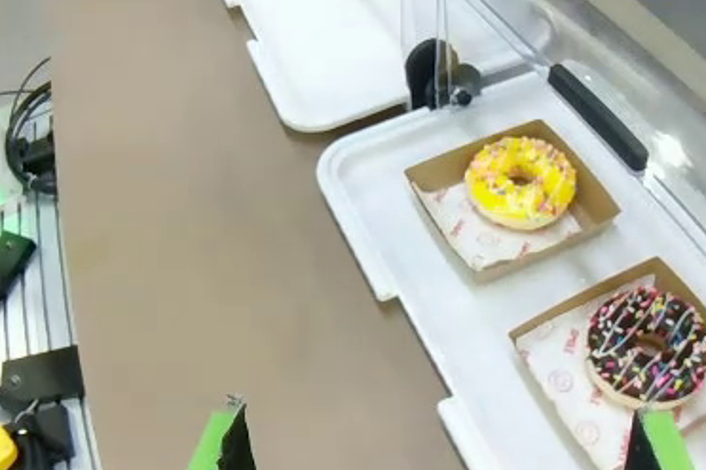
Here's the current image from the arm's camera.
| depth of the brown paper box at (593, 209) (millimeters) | 571 |
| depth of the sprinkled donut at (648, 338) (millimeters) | 465 |
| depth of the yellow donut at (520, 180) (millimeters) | 591 |
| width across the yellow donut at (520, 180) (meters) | 0.093 |
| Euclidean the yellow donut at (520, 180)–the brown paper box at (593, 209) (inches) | 2.7 |
